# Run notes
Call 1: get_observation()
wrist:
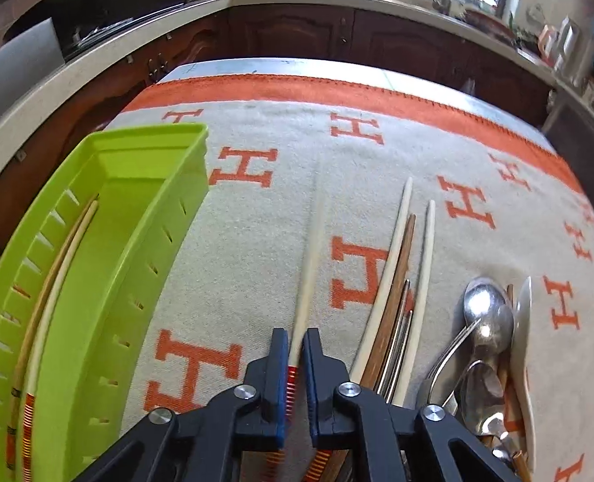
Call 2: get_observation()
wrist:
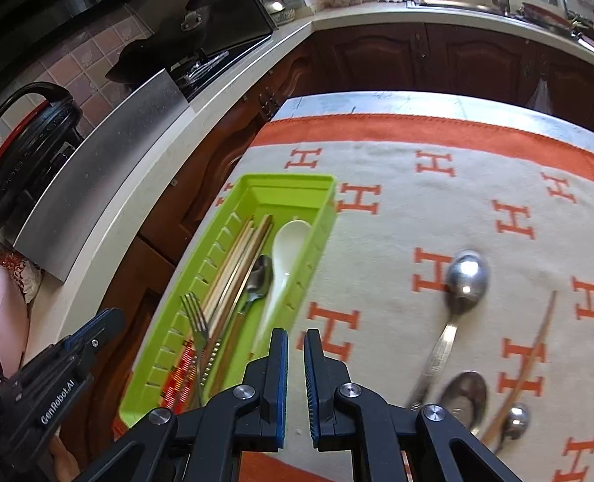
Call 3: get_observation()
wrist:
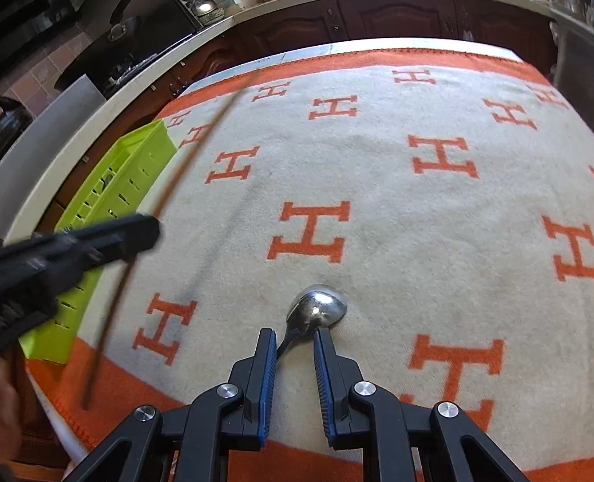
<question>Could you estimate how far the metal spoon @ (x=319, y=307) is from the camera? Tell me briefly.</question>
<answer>About 0.127 metres from the camera.</answer>
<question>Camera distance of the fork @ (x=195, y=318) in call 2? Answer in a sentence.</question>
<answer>The camera is 0.251 metres from the fork @ (x=195, y=318) in call 2.</answer>
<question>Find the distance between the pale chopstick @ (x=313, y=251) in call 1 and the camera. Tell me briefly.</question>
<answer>Close to 0.154 metres.</answer>
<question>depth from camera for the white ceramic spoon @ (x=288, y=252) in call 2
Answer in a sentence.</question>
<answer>The depth is 0.253 metres.</answer>
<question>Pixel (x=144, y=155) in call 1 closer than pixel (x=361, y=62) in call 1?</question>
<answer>yep</answer>
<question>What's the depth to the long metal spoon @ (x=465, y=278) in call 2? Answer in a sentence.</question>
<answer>It's roughly 0.200 metres from the lens.</answer>
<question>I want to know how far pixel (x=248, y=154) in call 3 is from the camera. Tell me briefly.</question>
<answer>0.237 metres from the camera.</answer>
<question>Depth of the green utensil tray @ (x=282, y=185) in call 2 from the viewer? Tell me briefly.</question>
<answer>Roughly 0.294 metres.</answer>
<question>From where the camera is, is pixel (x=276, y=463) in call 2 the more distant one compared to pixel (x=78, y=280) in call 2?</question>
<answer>nope</answer>
